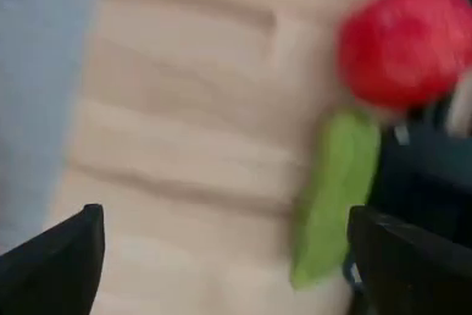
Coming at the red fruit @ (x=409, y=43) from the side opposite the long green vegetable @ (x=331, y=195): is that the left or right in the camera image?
Right
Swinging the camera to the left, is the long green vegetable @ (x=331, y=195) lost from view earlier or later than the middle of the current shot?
Earlier
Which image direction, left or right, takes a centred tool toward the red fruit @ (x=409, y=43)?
Right
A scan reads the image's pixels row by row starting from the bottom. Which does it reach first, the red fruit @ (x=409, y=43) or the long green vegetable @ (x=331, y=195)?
The long green vegetable
